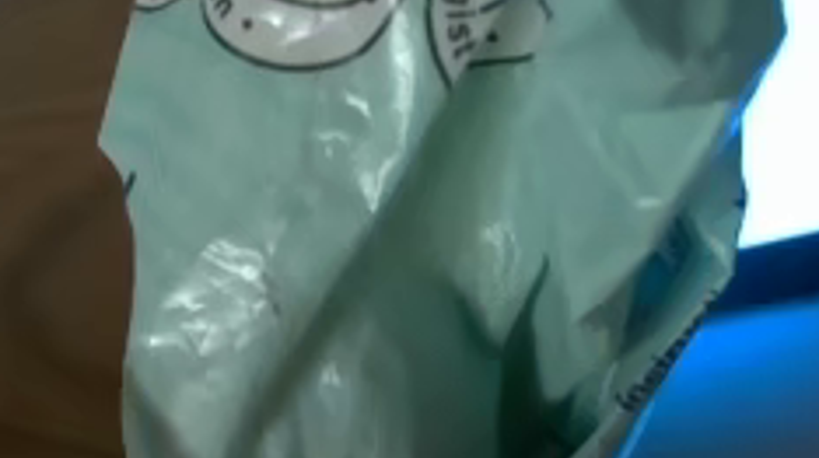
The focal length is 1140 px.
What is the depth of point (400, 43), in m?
0.072
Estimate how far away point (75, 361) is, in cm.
27.5
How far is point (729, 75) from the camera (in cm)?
7.1
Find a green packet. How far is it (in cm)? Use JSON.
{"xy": [456, 29], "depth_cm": 7.1}
